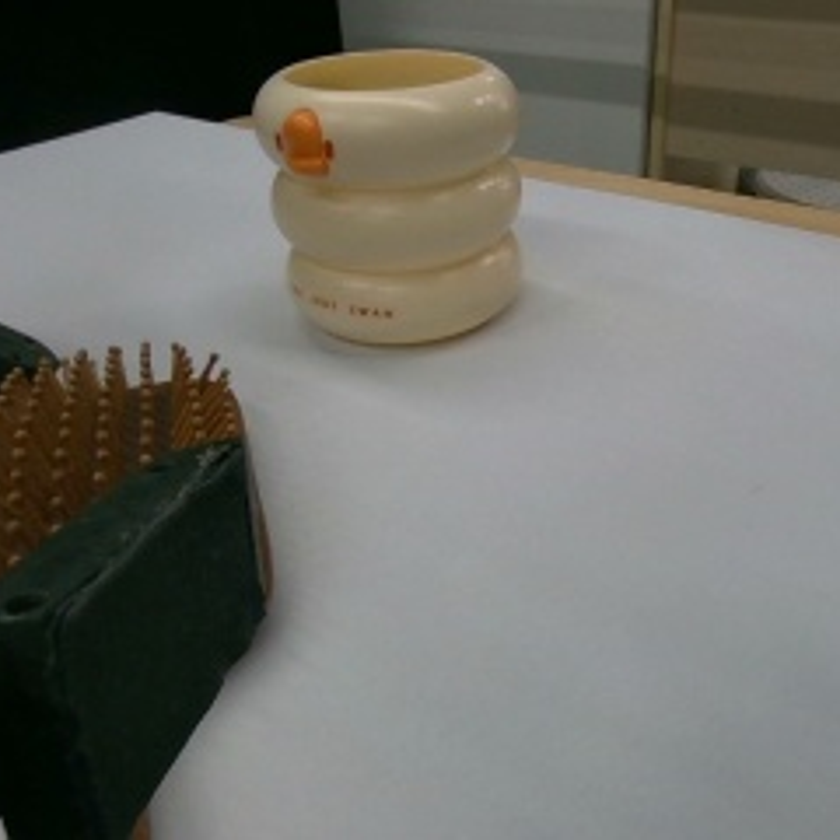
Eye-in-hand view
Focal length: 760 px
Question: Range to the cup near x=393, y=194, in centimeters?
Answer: That's 27.8cm.

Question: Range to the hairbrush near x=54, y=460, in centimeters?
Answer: That's 21.0cm.

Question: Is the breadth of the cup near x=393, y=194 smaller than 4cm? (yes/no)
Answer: No

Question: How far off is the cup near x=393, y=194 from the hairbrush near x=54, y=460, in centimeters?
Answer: That's roughly 14.2cm.

